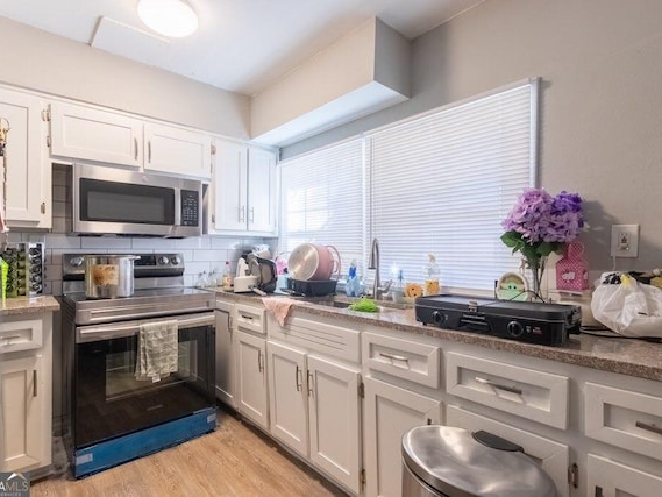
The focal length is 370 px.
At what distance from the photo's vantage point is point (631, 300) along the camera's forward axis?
45.9 inches

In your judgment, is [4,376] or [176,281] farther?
[176,281]

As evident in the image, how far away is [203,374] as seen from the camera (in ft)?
7.68

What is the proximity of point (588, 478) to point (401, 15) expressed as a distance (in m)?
2.14

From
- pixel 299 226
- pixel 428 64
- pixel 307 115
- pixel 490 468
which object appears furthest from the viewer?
pixel 299 226

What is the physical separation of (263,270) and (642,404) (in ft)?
6.76

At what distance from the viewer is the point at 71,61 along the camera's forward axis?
2241 millimetres

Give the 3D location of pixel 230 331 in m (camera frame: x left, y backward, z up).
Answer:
(0.68, -2.46, -0.56)

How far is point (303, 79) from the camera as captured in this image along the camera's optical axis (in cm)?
245

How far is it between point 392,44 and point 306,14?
19.9 inches

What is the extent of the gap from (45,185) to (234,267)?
4.73ft

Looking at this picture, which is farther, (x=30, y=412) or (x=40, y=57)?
(x=40, y=57)

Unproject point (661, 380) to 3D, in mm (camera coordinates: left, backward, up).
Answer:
(-777, -865, -309)

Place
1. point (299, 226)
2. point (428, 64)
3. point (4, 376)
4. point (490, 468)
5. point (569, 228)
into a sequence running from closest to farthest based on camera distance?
point (490, 468), point (569, 228), point (4, 376), point (428, 64), point (299, 226)

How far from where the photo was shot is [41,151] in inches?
82.3

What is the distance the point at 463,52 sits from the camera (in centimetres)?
193

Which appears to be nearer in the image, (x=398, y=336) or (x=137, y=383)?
(x=398, y=336)

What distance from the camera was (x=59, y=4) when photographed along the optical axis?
192 centimetres

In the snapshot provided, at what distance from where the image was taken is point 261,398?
2188 mm

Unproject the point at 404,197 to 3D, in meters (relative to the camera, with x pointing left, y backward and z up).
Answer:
(-0.45, -2.24, 0.31)

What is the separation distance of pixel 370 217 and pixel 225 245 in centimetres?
137

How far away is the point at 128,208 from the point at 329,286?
1401 millimetres

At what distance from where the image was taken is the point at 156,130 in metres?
2.52
